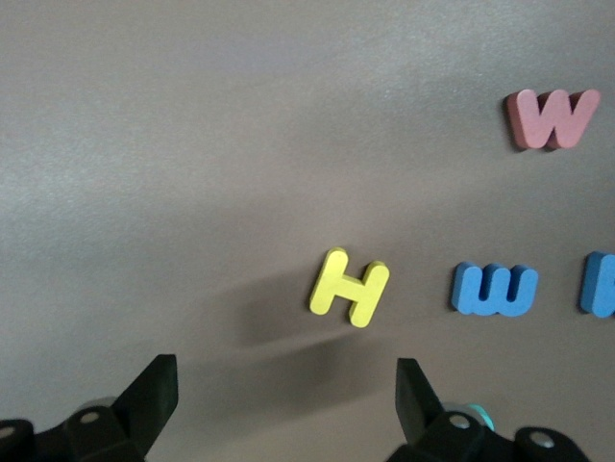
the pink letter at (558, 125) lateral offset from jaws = 4.6 in to the right.
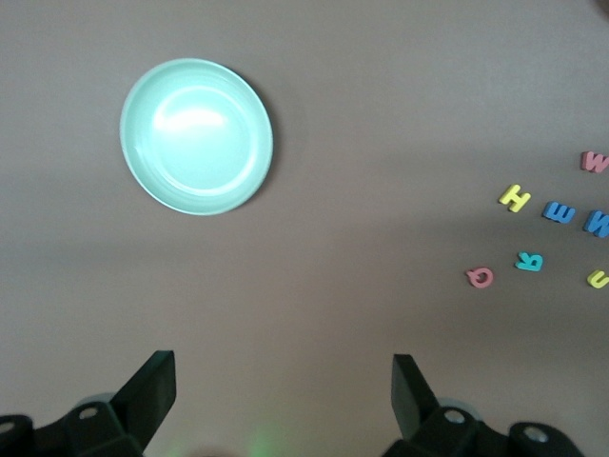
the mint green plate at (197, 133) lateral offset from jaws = 5.5 in to the left.
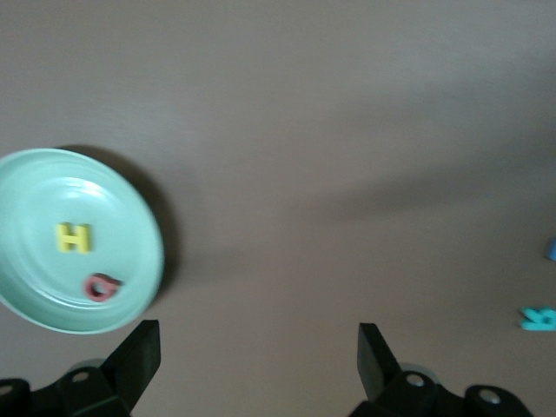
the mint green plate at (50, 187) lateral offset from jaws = 8.9 in to the left.
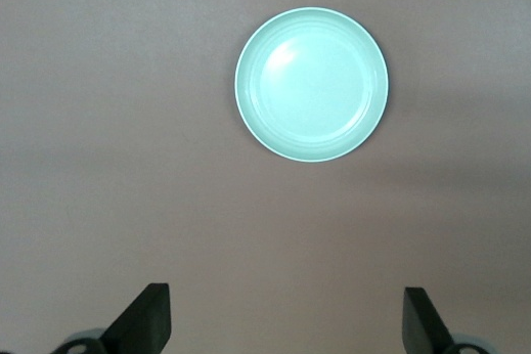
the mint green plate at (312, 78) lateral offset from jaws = 0.4 in to the right.
